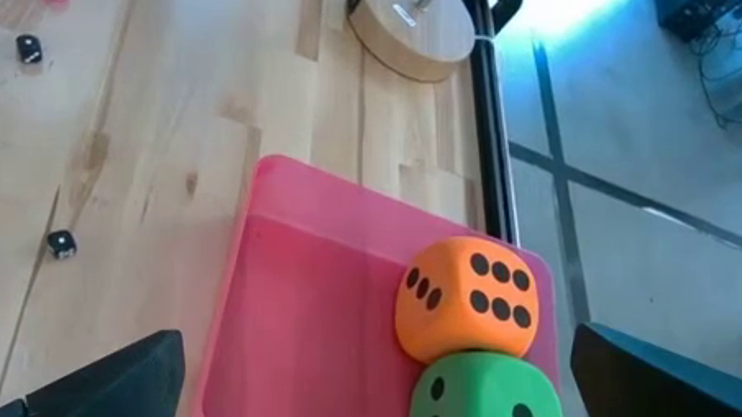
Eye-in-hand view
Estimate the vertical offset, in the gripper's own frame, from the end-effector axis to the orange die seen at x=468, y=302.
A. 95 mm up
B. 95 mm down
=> B. 95 mm down
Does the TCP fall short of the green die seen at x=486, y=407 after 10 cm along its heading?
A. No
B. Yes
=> B. Yes
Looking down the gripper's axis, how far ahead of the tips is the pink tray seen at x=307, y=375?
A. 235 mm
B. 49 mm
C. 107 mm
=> A. 235 mm
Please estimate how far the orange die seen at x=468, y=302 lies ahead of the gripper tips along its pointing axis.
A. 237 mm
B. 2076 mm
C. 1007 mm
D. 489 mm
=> A. 237 mm
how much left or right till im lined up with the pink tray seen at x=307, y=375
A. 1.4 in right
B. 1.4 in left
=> B. 1.4 in left
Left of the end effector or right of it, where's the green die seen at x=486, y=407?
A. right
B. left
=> A. right
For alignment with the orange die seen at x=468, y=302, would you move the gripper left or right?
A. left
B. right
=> B. right
